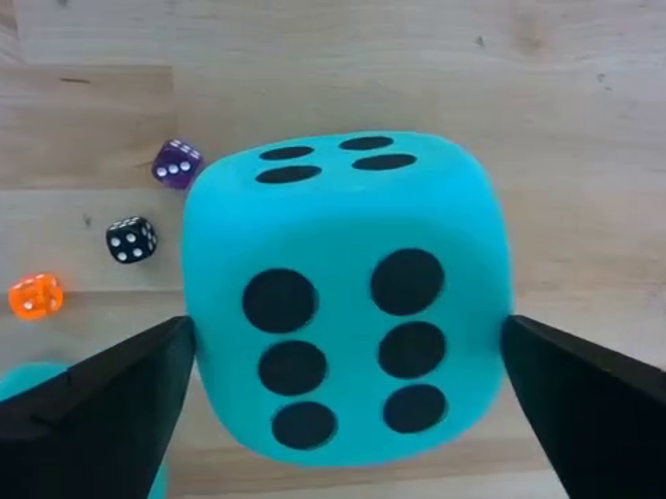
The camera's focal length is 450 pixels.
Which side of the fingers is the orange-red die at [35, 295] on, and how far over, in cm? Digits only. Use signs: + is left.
+11.7

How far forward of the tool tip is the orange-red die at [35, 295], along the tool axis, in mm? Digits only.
60

